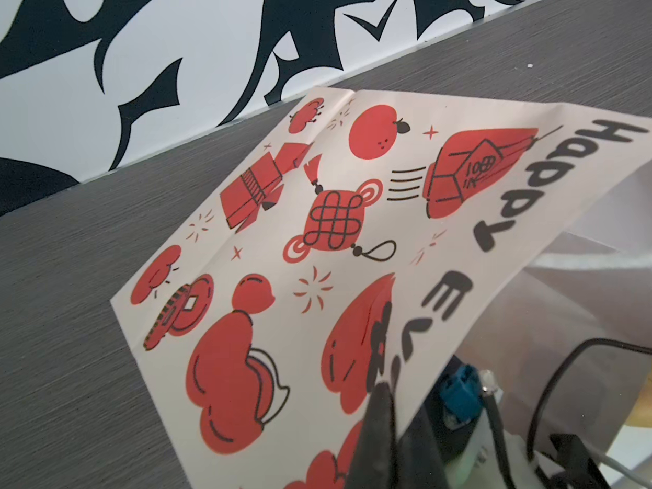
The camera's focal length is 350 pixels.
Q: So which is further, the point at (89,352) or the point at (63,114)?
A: point at (63,114)
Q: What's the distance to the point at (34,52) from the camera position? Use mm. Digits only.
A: 398
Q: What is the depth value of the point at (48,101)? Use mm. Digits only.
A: 438
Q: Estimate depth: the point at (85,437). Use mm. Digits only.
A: 358
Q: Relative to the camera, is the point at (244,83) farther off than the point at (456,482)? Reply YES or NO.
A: YES.
